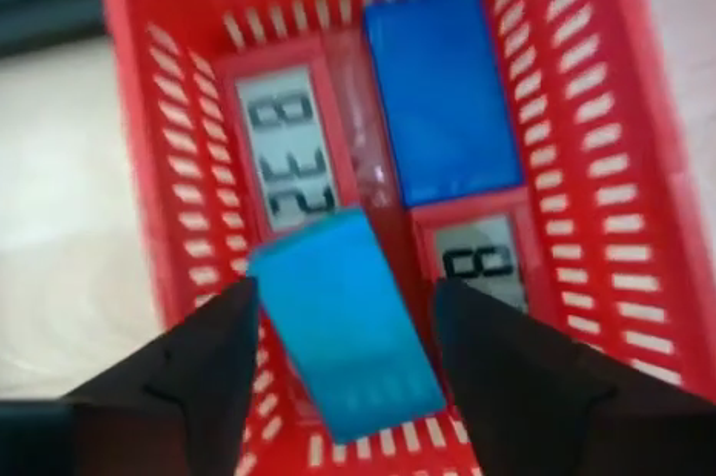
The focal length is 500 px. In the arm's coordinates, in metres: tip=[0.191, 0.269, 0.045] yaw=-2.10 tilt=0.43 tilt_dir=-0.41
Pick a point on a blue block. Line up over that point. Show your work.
Blue block: pixel (328, 287)
Spot straight below the gripper: (343, 288)
Gap right in the image: about -0.004 m
Gap up in the image: about 0.000 m
Image right, in the arm's axes = (cos(yaw), sin(yaw)) = (cos(-2.10), sin(-2.10)) = (-0.505, -0.863)
Image up, in the arm's axes = (-sin(yaw), cos(yaw)) = (0.863, -0.505)
Move = gap right * image right + gap up * image up = -0.004 * (-0.505, -0.863) + 0.000 * (0.863, -0.505) = (0.002, 0.003) m
Goal = tip + move = (0.191, 0.269) + (0.002, 0.003) = (0.193, 0.272) m
Distance to move = sqrt(0.002^2 + 0.003^2) = 0.004 m
Lined up already (within 0.02 m)? 0.004 < 0.02, so yes
